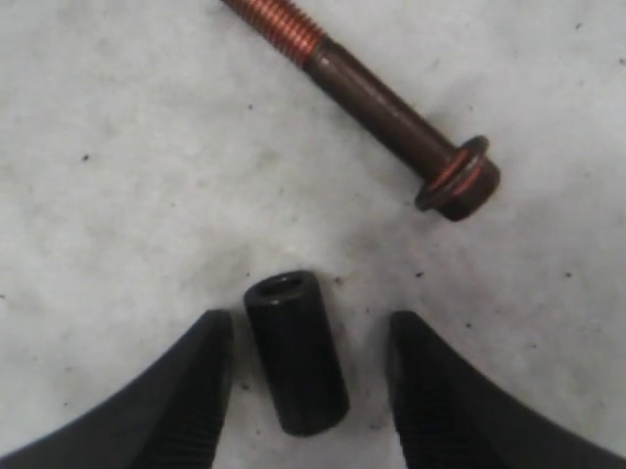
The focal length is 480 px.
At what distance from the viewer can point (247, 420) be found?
0.13m

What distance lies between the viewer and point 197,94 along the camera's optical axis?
111mm

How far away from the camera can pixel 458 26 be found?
10.8 cm

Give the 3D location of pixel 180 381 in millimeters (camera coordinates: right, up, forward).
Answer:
(-23, -29, 82)

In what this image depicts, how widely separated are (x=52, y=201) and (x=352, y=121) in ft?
0.25

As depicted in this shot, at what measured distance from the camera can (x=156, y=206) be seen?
117mm

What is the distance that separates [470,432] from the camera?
0.07m

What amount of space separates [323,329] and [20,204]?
0.261 feet

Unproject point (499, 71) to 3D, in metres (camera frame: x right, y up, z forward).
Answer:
(0.043, 0.032, 0.110)

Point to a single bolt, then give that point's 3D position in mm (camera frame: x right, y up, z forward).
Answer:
[392, 117], at (17, 21, 103)

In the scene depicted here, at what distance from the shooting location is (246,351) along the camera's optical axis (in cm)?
12.6

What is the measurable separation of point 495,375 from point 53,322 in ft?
0.38

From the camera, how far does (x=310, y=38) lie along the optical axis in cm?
10.1

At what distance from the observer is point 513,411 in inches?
2.95

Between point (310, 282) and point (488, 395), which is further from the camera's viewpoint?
point (310, 282)

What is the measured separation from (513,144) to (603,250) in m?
0.04

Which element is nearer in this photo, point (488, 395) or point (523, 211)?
point (488, 395)

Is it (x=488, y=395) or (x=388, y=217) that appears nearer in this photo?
(x=488, y=395)

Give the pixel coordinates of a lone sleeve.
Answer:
[296, 353]
